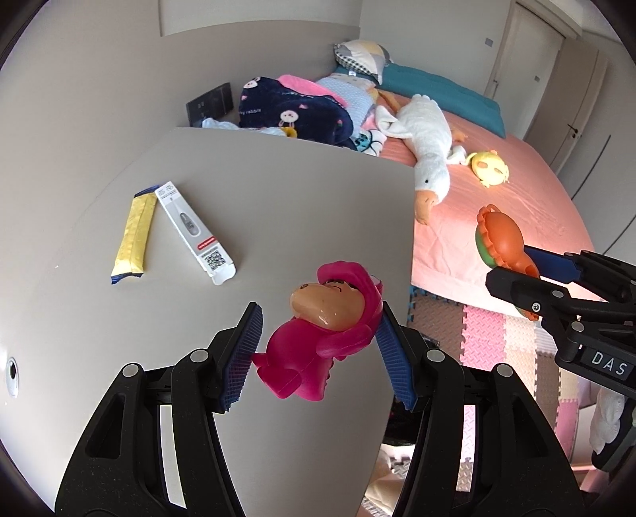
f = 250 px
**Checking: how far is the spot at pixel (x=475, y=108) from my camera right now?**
1.348 metres, roughly.

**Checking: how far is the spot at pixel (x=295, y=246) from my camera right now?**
0.258 metres, roughly.

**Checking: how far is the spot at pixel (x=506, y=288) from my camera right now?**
0.108 metres, roughly.

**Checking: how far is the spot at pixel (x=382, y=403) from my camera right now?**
0.172 metres, roughly.

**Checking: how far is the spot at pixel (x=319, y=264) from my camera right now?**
0.247 metres, roughly.

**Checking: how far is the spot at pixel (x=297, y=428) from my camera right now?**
0.156 metres, roughly.

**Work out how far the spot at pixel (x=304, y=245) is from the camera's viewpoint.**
0.260 metres.

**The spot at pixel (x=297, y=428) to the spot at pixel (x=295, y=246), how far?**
The distance is about 0.177 metres.

